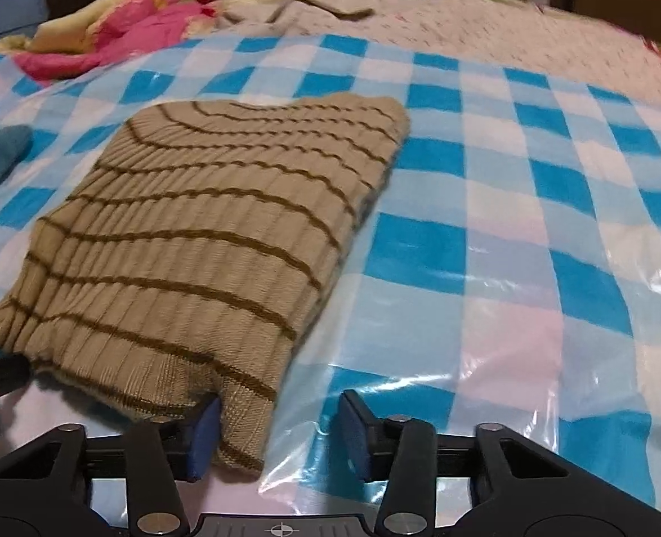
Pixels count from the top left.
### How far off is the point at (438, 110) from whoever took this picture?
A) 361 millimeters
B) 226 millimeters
A

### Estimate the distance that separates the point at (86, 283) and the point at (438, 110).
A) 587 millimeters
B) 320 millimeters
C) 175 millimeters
B

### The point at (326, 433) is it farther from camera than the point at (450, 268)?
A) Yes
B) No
B

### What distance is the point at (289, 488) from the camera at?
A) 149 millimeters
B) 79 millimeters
A

